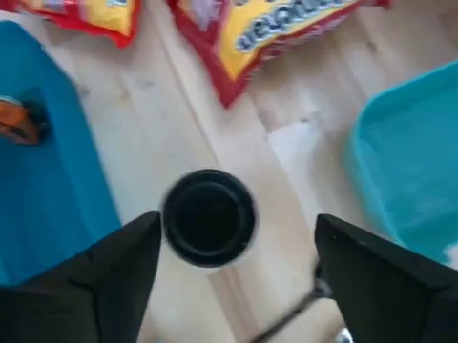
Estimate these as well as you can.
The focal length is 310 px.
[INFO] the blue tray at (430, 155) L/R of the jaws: Right
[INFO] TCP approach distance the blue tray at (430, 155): 12.0 centimetres
